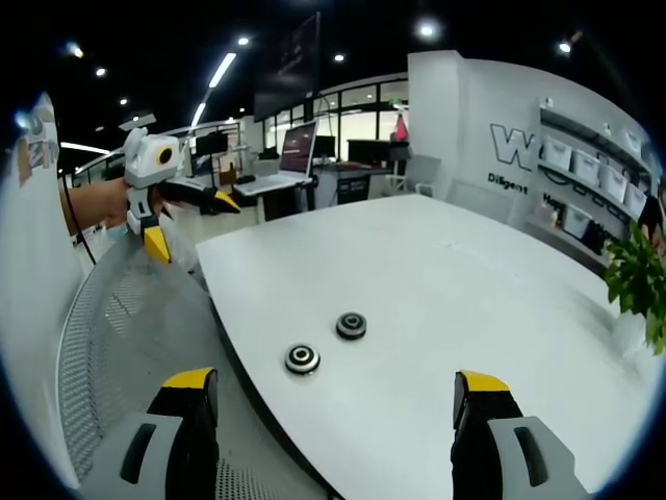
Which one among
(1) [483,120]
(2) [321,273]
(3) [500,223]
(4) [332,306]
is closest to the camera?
(4) [332,306]

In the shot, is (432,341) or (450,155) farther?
(450,155)

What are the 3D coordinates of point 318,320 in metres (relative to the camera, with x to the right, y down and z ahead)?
(-0.026, 0.086, 0.327)

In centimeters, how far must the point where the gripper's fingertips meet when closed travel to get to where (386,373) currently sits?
15.3

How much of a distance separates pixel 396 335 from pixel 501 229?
0.86 m

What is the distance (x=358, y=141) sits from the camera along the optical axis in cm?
315.6

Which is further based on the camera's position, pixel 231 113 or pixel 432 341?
pixel 231 113

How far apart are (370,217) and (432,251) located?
285mm

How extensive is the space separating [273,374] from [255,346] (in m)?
0.05

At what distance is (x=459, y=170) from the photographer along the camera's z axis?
1986mm

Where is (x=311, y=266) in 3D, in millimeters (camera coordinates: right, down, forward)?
(-51, 5, 464)

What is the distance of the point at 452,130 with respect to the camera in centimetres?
181.0

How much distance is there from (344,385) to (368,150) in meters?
3.41

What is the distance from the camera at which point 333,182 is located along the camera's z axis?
2.08 m

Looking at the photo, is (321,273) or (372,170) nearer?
(321,273)

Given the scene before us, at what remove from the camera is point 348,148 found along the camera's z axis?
3310 millimetres

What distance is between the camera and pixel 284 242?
565 millimetres

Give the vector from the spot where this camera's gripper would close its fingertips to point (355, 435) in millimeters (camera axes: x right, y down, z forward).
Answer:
(16, 114, 50)

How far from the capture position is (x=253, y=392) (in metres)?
0.23

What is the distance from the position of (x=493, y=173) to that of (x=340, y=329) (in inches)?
101.48

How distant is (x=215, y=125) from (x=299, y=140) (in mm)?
4607

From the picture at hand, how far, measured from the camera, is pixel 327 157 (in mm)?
2554

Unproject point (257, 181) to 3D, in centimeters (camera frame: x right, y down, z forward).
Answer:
(-33.5, -35.2, 85.7)

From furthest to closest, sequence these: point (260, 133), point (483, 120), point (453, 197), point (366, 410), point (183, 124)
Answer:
point (260, 133)
point (183, 124)
point (483, 120)
point (453, 197)
point (366, 410)

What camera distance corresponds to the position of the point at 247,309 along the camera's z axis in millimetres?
339

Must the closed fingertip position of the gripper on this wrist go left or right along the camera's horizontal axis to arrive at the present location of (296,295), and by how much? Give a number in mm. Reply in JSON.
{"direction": "left", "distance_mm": 73}

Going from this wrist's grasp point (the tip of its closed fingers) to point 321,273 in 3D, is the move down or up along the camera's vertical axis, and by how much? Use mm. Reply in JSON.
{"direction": "up", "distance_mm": 43}
